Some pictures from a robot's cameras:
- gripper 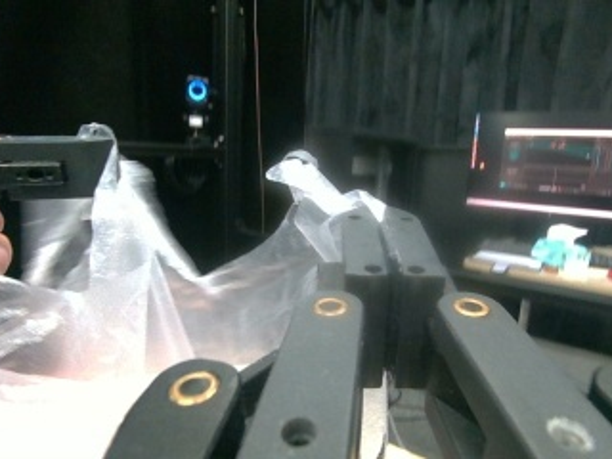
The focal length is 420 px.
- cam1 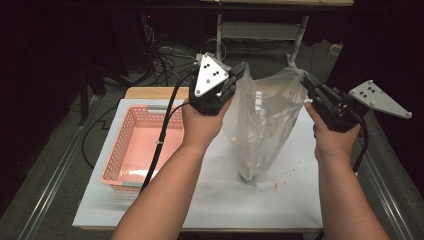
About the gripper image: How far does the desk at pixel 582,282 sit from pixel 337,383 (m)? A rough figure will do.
~1.2 metres

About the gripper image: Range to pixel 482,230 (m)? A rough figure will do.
~1.8 metres

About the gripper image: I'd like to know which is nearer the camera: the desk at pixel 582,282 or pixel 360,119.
the desk at pixel 582,282

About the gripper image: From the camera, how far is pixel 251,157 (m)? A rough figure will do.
~1.5 metres

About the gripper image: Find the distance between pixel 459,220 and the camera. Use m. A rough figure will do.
~1.8 metres

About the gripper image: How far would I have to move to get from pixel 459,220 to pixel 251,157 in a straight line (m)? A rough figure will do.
~1.0 metres

